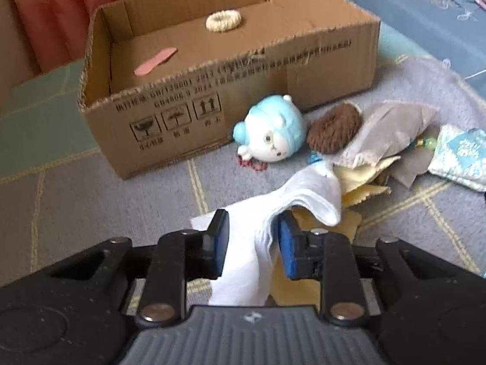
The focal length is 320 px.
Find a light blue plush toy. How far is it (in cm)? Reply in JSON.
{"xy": [271, 132], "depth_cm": 22.2}
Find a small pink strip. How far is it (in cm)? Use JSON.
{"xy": [168, 52], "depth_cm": 35.5}
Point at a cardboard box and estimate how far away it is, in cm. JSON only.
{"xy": [303, 42], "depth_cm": 23.2}
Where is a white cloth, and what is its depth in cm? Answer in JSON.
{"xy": [250, 290], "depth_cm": 12.8}
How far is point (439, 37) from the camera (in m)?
0.641
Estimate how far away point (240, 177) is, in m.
0.244
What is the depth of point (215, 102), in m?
0.237
